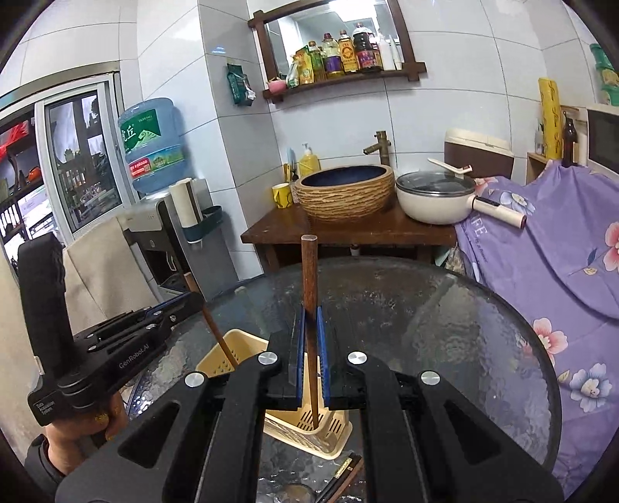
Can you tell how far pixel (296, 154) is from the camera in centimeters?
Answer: About 115.4 centimeters from the camera.
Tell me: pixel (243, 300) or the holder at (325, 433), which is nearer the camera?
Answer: Looks like the holder at (325, 433).
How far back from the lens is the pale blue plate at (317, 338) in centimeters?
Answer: This photo doesn't show any pale blue plate.
